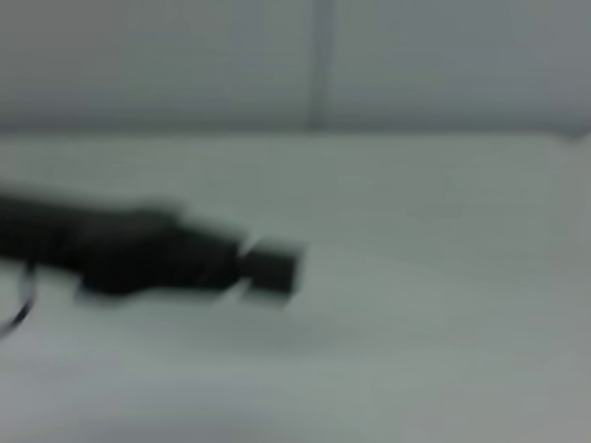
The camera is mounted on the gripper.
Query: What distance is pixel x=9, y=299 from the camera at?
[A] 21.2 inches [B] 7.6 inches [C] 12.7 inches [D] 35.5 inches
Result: [A]
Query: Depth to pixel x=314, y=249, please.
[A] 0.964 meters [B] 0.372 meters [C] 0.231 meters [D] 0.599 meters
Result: [D]
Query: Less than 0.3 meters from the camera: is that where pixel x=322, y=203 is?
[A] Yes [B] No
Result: [B]
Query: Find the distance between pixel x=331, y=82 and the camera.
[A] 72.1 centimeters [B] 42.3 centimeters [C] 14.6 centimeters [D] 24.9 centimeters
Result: [A]
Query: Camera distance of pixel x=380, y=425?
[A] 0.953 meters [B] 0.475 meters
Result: [B]
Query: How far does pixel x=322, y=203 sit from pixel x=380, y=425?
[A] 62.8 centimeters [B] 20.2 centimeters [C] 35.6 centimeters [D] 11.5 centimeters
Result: [B]
